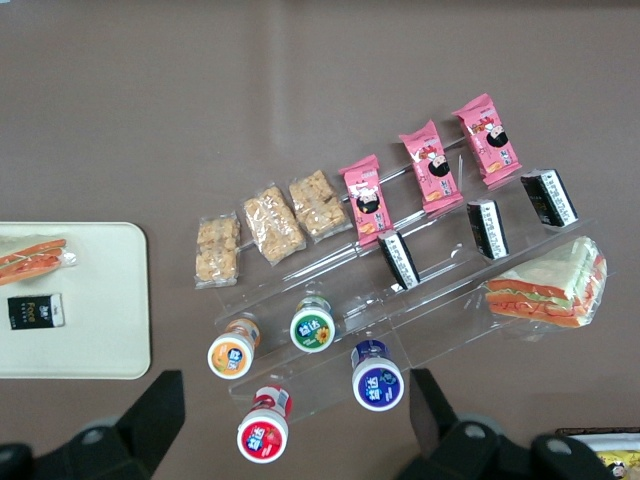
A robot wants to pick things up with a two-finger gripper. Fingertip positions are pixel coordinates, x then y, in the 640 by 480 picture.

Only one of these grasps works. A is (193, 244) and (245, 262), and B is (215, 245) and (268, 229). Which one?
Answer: A

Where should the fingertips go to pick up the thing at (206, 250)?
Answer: [[193, 251], [245, 249]]

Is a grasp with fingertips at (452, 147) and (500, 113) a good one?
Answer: Yes

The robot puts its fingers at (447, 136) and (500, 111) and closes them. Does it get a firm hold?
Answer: Yes

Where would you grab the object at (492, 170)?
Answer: [[457, 158], [511, 135]]

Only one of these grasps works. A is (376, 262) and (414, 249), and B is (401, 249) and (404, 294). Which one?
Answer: A

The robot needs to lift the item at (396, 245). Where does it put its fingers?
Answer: [[379, 265], [414, 250]]

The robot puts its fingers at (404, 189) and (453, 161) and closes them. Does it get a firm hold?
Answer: Yes

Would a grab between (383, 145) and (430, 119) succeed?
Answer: No

